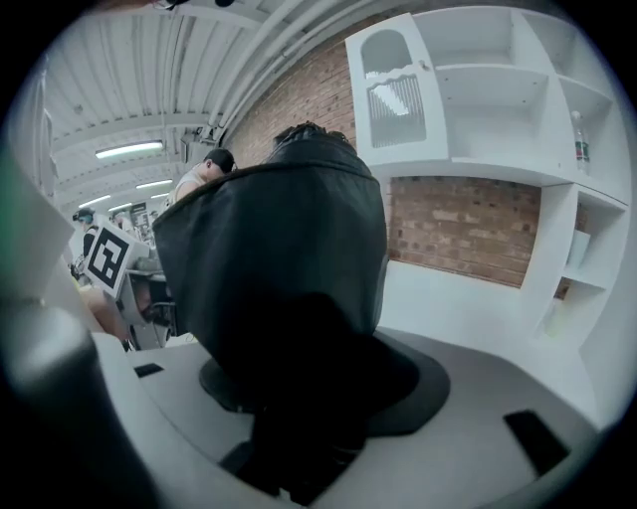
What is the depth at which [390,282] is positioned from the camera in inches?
26.00

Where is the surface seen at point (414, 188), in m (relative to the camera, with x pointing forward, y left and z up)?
(0.623, -0.443, 0.314)

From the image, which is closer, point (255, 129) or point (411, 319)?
point (411, 319)

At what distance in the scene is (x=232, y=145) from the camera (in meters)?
1.909

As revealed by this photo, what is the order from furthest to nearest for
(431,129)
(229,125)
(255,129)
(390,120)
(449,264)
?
1. (229,125)
2. (255,129)
3. (449,264)
4. (390,120)
5. (431,129)

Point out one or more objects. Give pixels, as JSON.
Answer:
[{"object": "umbrella", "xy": [280, 288]}]

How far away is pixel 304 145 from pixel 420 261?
2.643 feet

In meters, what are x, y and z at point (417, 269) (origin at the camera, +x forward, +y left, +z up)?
(0.649, -0.456, -0.076)

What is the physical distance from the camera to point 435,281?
57.3 cm

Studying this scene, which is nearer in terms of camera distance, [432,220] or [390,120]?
[390,120]

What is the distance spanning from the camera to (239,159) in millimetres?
1810

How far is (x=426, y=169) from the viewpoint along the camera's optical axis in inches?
17.04

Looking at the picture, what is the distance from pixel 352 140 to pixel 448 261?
2.736 feet

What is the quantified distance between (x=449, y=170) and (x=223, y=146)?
3.412 m

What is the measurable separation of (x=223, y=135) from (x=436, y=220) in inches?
127.95

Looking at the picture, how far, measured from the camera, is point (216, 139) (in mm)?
1889

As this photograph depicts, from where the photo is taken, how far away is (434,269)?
0.604 m

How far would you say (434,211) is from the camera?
1.948 ft
